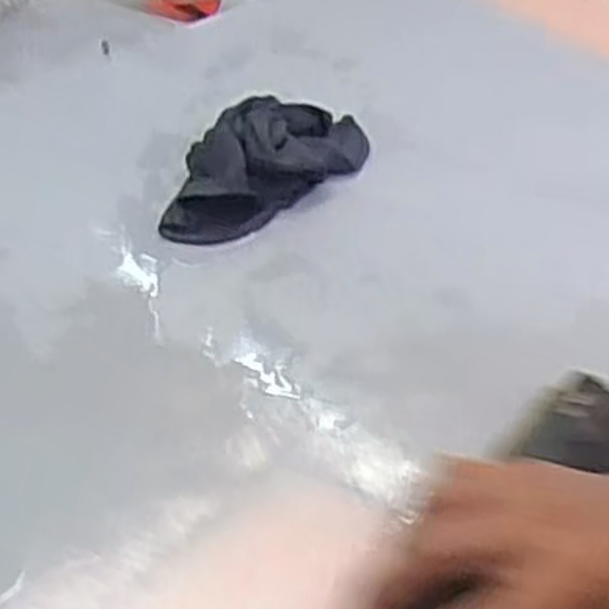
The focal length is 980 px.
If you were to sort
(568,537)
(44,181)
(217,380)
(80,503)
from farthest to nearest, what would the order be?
(44,181)
(217,380)
(80,503)
(568,537)

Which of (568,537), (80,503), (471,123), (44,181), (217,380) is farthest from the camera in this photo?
(471,123)

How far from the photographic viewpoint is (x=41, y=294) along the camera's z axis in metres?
0.57

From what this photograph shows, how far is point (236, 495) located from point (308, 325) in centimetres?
11.7

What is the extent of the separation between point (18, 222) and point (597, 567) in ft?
1.36

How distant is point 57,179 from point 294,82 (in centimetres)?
21.1

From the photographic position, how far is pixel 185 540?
0.46 meters

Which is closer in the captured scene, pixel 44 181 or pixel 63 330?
pixel 63 330

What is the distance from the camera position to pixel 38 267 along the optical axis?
0.59 metres

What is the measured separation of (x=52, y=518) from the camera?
45.8 cm

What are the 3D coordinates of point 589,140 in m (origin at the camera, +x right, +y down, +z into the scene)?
(0.231, -0.133, 0.789)

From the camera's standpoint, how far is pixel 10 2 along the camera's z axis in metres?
0.79

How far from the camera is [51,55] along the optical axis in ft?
2.54

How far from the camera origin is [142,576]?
0.44 metres

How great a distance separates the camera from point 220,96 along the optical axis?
749 mm

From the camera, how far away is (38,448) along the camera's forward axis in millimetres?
482

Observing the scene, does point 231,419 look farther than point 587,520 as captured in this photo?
Yes

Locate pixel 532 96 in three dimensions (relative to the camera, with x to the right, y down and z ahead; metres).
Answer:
(0.195, -0.177, 0.828)

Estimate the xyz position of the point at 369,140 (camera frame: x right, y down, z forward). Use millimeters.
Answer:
(49, -122, 726)

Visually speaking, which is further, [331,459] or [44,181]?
[44,181]

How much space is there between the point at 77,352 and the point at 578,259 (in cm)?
34.1

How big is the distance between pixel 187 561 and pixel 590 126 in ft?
1.74

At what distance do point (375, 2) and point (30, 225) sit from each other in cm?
43.8
